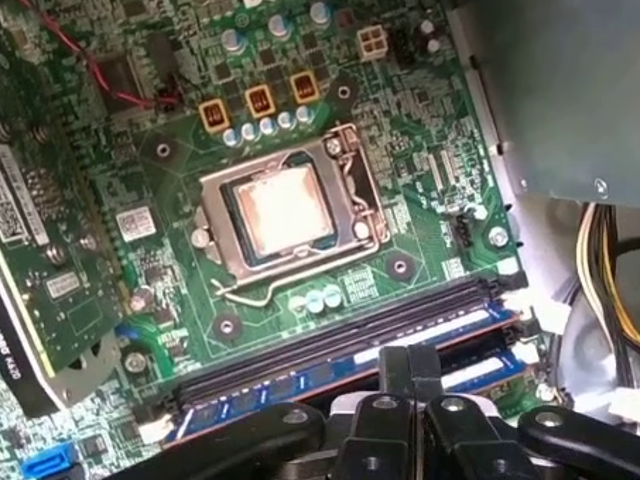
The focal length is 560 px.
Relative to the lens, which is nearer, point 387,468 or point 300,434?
point 387,468

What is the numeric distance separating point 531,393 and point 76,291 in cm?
18.6

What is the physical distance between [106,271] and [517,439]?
6.21 inches

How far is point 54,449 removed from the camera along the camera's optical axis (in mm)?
232

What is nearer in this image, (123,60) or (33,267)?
(33,267)

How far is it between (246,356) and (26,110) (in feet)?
0.40

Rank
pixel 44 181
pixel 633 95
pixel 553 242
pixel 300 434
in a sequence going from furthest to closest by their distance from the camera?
pixel 553 242, pixel 44 181, pixel 633 95, pixel 300 434

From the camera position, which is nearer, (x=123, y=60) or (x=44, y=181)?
(x=44, y=181)

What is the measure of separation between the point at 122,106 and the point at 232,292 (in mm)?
85

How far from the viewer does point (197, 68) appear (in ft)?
0.72

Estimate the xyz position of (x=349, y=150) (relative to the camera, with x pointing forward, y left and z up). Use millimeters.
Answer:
(223, -12, 36)

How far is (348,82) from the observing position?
0.728 feet

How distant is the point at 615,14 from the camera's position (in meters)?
0.13

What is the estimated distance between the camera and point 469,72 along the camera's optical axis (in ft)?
0.75

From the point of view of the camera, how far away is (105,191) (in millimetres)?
225

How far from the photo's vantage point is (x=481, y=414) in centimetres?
11.6

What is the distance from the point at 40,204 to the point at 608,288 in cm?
22.2

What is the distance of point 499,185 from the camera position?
0.24 m

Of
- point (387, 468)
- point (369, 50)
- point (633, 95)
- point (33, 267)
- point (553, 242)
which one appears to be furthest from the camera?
point (553, 242)

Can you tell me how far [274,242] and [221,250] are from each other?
21 mm

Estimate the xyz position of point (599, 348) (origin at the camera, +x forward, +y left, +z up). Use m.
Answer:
(0.251, -0.130, -0.050)

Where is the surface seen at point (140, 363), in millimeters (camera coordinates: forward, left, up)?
(232, 72, -50)

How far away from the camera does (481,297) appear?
0.23 m
